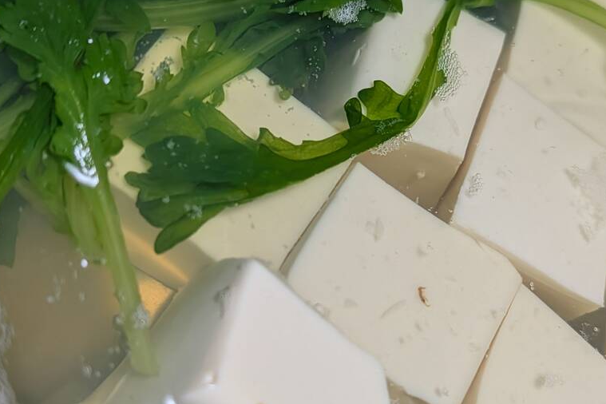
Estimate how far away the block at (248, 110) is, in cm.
15.4
